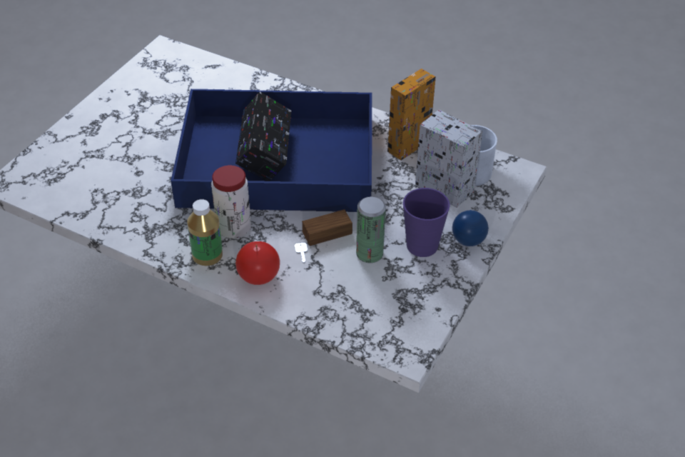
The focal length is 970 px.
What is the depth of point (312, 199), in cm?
195.8
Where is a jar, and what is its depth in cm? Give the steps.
Pixel: (231, 201)
Edges: (227, 165), (234, 238)
Apparent size = √((234 - 227)² + (238 - 165)²) = 73 px
True size ≈ 14.9 cm
Distance = focal length × true size / apparent size = 970 × 14.9 / 73 = 198.0 cm
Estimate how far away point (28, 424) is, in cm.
248.7
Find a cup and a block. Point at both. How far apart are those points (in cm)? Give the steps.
Cup: at (424, 230), depth ≈ 182.7 cm
Block: at (327, 227), depth ≈ 190.3 cm
Offset across the image ≈ 18.5 cm
Depth offset = 190.3 - 182.7 = 7.6 cm
Distance = √(offset across the image² + depth offset²) = √(18.5² + 7.6²) = 20.0 cm
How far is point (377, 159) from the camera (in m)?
2.095
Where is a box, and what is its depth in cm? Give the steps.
Pixel: (264, 137)
Edges: (240, 132), (287, 140)
Apparent size = √((287 - 240)² + (140 - 132)²) = 48 px
True size ≈ 10.2 cm
Distance = focal length × true size / apparent size = 970 × 10.2 / 48 = 206.1 cm
